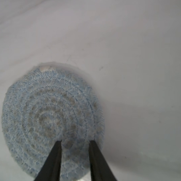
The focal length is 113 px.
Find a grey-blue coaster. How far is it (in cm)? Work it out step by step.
Location: (52, 114)
Edge pixels: (2, 108), (103, 138)
Size in the image = √((103 - 2)² + (138 - 108)²) = 105 px
Physical size ≈ 10.8 cm
Depth = focal length · physical size / size in the image = 113 · 10.8 / 105 = 11.6 cm
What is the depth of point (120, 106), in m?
0.096
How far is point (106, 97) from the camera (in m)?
0.099
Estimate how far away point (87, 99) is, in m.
0.103
